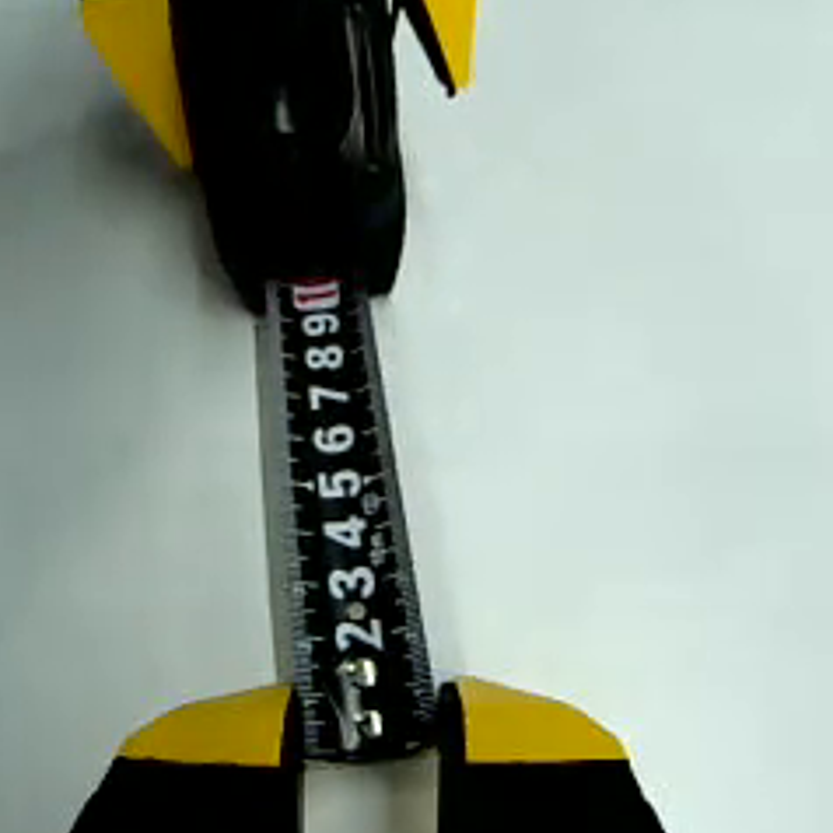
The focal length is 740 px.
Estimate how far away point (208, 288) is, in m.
0.19
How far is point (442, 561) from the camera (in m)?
0.14
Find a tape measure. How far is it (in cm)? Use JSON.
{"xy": [358, 663], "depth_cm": 11.5}
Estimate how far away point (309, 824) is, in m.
0.11
